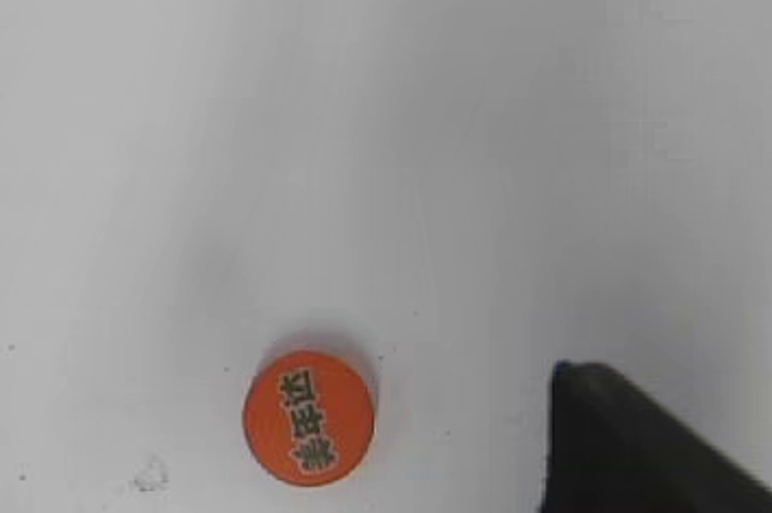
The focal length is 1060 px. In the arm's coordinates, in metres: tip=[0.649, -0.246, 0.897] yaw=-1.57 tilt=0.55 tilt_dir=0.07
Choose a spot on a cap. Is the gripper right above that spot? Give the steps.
Cap: at (309, 420)
Where the gripper would land: (284, 413)
Offset right in the image: about 0.006 m
Offset up in the image: about -0.002 m
Image right, in the arm's axes = (cos(yaw), sin(yaw)) = (cos(-1.57), sin(-1.57)) = (0.001, -1.000)
Image up, in the arm's axes = (-sin(yaw), cos(yaw)) = (1.000, 0.001)
Move = offset right * image right + offset up * image up = 0.006 * (0.001, -1.000) + (-0.002) * (1.000, 0.001) = (-0.002, -0.006) m
Target = tip + move = (0.649, -0.246) + (-0.002, -0.006) = (0.647, -0.252) m
Length of the move = sqrt((-0.002)^2 + (-0.006)^2) = 0.006 m
Lined up (within 0.02 m)? 0.006 < 0.02, so yes
